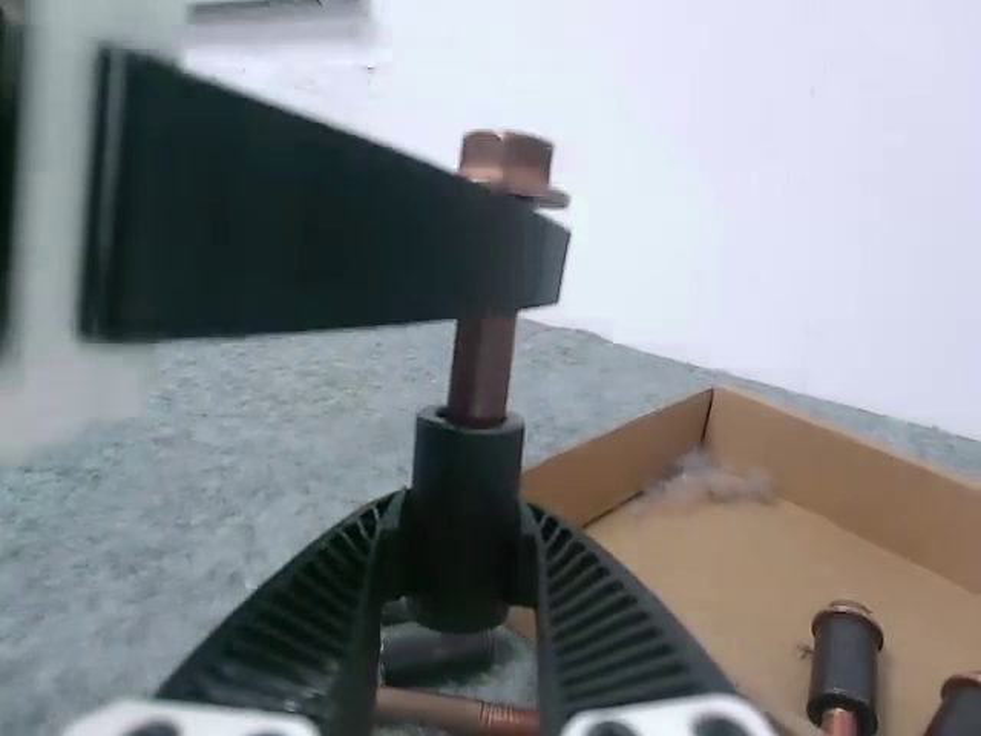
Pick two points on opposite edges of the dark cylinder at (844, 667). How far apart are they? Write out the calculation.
Actual span ≈ 2.0 cm
Edges: (813, 666), (878, 669)
Apparent span = √((878 − 813)² + (669 − 666)²) = 65 px
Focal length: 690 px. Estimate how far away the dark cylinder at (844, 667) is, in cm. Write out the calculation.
Distance from the camera = focal length × actual span / apparent span = 690 × 2.0 / 65 = 21.2 cm
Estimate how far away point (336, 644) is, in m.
0.086
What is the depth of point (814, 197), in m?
0.434
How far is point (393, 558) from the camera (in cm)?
11.3
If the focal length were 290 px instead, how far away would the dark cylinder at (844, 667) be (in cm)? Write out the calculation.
Distance from the camera = focal length × actual span / apparent span = 290 × 2.0 / 65 = 8.9 cm
